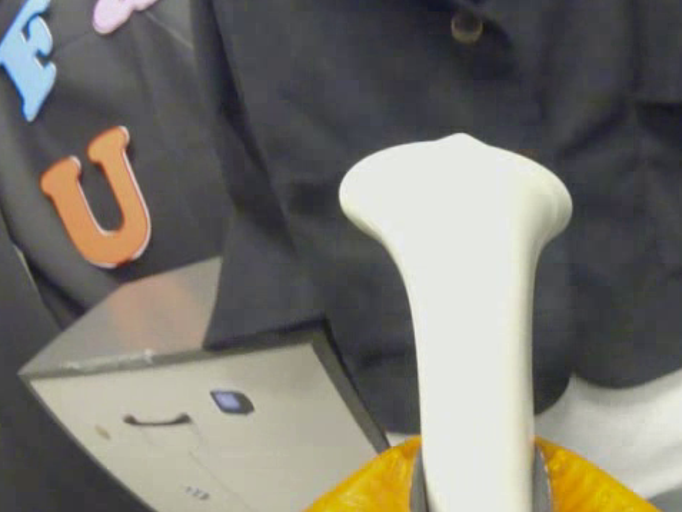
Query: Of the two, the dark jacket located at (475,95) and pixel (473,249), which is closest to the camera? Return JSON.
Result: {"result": "pixel (473,249)"}
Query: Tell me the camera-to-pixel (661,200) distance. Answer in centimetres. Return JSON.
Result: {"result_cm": 26}
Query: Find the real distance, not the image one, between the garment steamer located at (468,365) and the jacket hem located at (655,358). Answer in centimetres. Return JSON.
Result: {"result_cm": 25}
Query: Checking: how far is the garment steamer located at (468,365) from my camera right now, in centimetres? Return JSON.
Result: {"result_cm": 12}
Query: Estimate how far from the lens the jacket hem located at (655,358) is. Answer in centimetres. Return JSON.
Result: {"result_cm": 27}
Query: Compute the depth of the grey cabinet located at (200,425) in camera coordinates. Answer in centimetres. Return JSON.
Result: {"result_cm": 47}
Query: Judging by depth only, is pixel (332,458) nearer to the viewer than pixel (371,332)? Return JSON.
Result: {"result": false}
